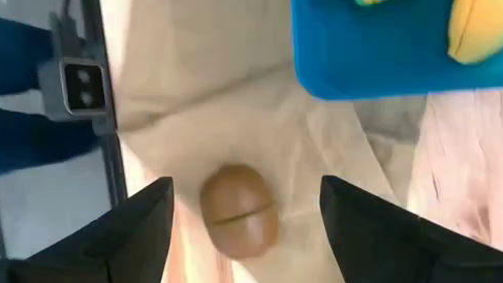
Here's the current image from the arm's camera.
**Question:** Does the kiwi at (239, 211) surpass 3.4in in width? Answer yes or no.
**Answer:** No.

